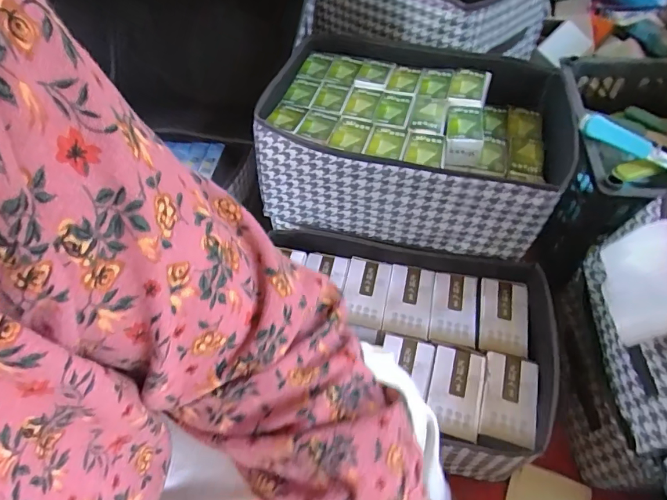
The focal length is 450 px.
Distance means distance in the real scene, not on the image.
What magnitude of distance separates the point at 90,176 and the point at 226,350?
103 mm

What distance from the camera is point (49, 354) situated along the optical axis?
13.7 centimetres

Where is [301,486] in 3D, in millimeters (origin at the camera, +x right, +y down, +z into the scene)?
(-16, 115, 217)

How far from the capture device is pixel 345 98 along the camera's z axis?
2.347 feet

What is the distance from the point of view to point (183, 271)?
17.5cm

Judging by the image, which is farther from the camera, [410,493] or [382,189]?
[382,189]

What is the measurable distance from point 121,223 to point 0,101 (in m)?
0.048

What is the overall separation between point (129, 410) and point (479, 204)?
0.502 m

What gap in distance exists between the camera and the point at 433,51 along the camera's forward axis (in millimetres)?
747

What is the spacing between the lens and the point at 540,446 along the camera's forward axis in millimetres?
525

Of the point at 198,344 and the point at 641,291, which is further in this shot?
the point at 641,291

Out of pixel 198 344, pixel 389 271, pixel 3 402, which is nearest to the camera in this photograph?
pixel 3 402

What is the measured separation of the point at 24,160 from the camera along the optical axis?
0.384ft

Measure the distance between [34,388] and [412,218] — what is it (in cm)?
54.2

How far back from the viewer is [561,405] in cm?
68.3

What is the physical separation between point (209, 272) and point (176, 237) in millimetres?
22

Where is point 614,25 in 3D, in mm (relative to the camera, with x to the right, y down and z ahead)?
(654, -522, 1035)

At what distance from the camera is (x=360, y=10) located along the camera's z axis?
83.5cm

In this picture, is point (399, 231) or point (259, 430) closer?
point (259, 430)

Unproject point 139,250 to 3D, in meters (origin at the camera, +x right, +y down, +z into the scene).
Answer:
(-0.066, 0.000, 0.151)

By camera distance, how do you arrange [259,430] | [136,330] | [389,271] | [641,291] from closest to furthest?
[136,330]
[259,430]
[641,291]
[389,271]

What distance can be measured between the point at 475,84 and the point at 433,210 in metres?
0.246

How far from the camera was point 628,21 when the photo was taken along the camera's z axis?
40.11 inches
